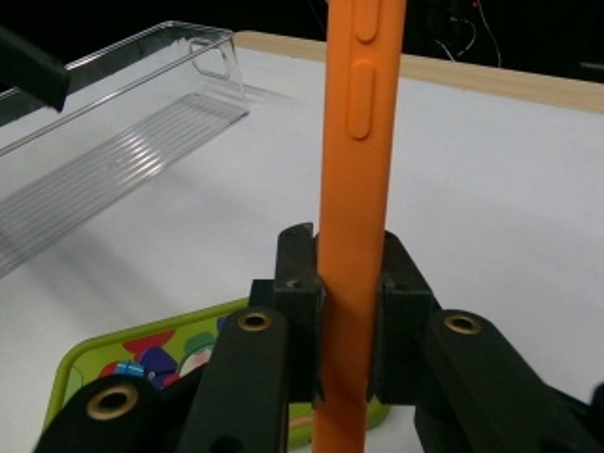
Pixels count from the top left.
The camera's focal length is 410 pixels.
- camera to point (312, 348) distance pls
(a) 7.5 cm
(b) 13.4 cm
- (a) 7.5 cm
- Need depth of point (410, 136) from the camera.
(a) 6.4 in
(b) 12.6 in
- (b) 12.6 in
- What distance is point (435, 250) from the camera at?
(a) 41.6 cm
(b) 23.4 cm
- (b) 23.4 cm
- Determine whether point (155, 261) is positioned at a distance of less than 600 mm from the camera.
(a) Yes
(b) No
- (a) Yes
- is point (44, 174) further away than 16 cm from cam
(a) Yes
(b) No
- (a) Yes
